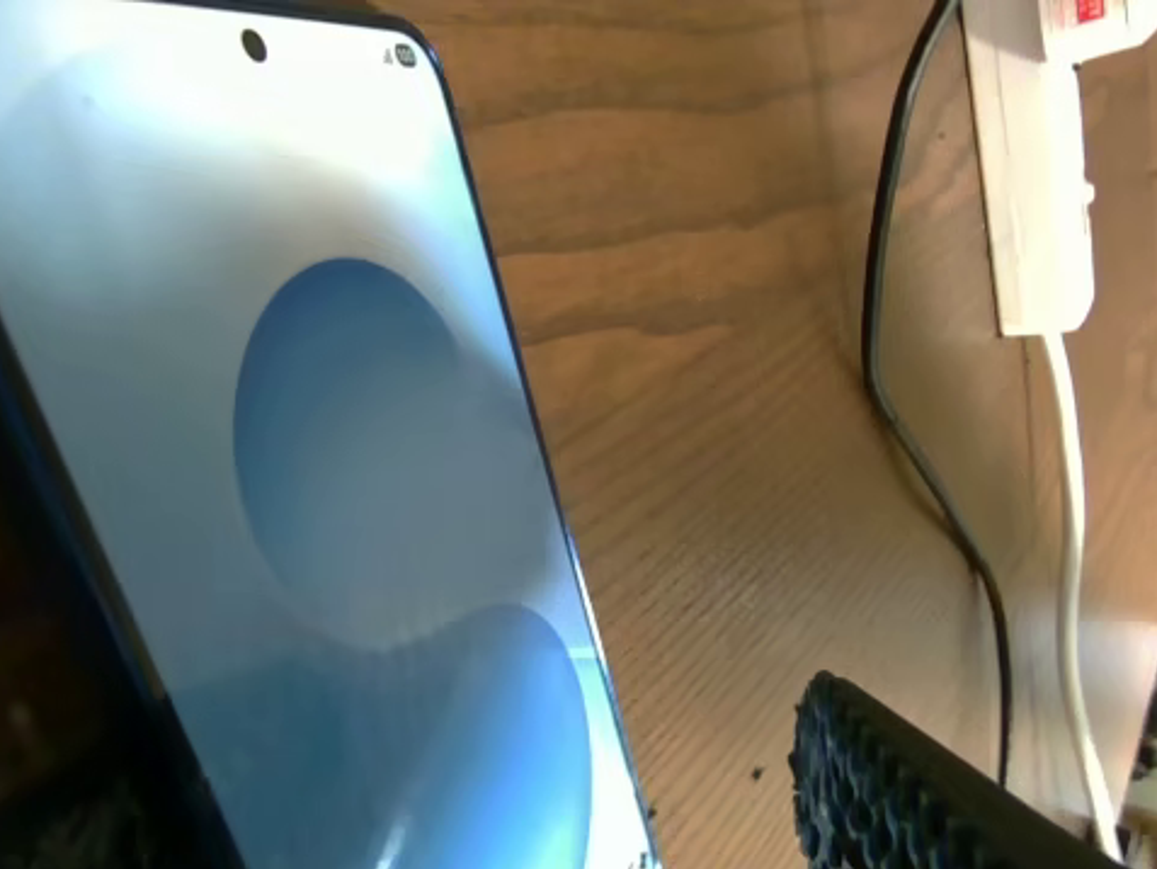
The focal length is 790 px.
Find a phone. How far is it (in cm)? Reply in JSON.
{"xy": [163, 180], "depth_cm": 7.6}
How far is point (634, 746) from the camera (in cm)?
15.4
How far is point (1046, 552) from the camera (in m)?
0.374
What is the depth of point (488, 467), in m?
0.109
